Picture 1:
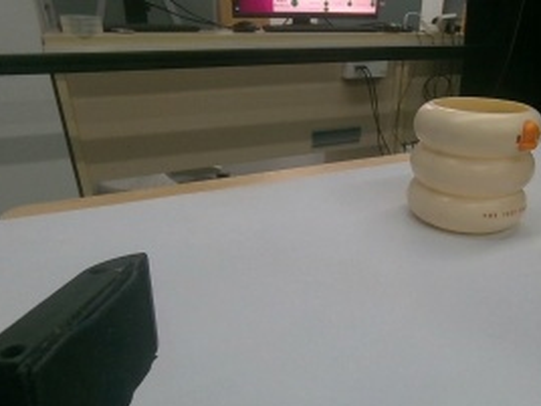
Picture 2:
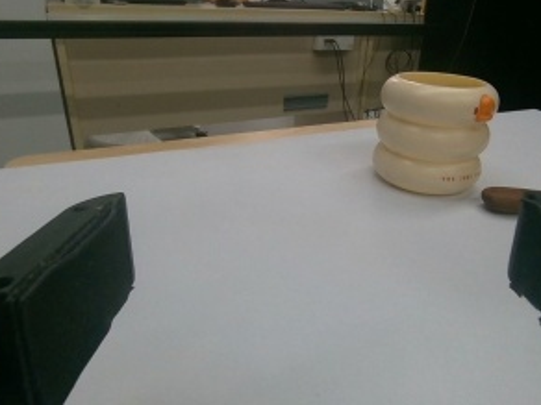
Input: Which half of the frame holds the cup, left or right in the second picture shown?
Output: Right
